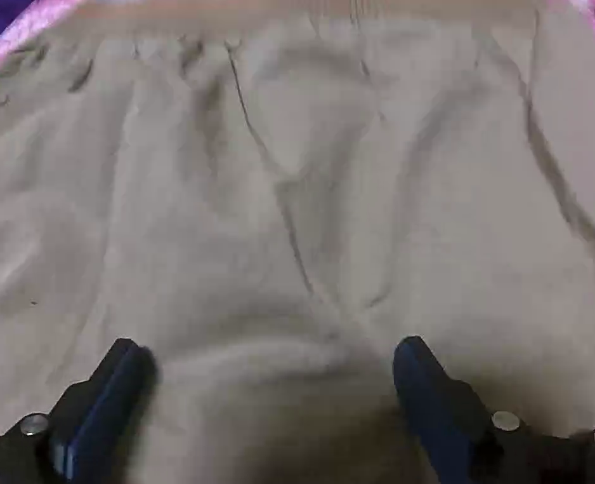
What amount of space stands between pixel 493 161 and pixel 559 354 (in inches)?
2.79

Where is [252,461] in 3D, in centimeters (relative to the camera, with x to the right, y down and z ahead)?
(-1.1, 5.6, 8.9)

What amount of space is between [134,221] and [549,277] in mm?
144

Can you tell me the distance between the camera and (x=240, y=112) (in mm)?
148

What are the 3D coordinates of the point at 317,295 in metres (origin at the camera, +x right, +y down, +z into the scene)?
(0.006, 0.016, 0.115)

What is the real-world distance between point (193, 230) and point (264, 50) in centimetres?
9.4

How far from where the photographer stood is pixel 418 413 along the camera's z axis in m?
0.085

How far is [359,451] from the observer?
90 mm

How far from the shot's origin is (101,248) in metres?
0.127

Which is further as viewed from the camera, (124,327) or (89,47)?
(89,47)

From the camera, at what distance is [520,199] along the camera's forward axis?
0.121m

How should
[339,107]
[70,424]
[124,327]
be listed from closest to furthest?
[70,424]
[124,327]
[339,107]

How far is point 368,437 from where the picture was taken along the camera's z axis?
0.303 feet

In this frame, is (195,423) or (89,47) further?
(89,47)

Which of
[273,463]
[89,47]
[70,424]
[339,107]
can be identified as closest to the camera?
[70,424]

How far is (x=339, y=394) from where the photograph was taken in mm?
99

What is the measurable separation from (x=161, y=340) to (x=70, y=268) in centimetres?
4.8

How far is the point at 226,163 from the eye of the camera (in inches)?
5.42

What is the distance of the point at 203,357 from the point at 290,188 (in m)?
0.061

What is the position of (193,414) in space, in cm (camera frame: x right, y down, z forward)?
(-2.7, 4.6, 9.5)

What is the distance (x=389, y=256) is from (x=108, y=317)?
91 millimetres

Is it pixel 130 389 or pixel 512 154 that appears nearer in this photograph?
pixel 130 389

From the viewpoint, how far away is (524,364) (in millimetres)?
101
